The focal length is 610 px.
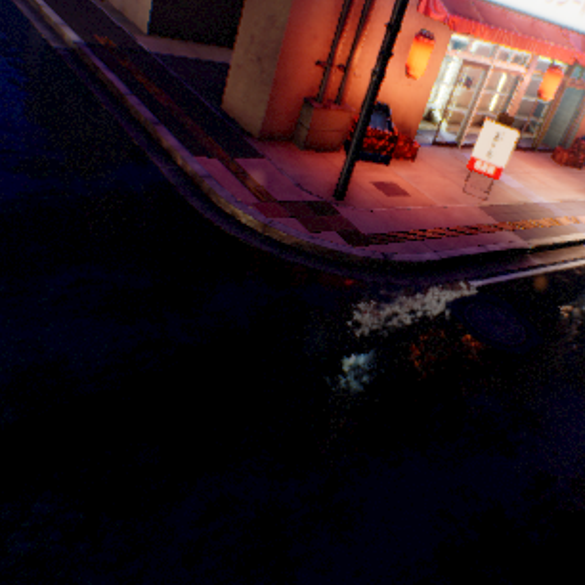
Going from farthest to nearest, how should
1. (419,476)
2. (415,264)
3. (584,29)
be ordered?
(584,29)
(415,264)
(419,476)

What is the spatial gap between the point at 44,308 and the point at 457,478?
4.78m

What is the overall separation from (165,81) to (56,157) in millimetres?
4655

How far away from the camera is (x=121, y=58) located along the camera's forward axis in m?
14.5

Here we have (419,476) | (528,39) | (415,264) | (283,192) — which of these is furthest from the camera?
(528,39)

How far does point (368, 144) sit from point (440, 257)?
3.79 metres

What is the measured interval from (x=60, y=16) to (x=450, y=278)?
12.0m

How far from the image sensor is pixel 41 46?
46.9ft

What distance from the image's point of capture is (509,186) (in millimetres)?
14562

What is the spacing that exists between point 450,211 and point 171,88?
6.59 meters

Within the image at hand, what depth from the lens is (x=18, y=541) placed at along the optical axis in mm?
5140

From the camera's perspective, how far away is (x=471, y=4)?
12607mm

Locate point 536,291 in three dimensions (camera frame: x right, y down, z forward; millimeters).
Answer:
(4466, -14, 10533)

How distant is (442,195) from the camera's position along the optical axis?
501 inches

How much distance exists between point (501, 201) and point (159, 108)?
7.60 m

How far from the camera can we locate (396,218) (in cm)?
1108

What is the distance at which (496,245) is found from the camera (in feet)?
36.9

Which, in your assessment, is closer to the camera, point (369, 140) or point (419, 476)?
point (419, 476)

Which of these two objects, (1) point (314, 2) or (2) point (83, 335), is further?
(1) point (314, 2)

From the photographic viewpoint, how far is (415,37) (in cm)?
1230

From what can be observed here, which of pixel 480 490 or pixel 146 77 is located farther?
pixel 146 77

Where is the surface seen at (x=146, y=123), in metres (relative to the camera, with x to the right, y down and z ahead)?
(-2.58, -3.20, 11.97)

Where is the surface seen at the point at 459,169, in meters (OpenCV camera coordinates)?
(4.23, -3.10, 14.61)
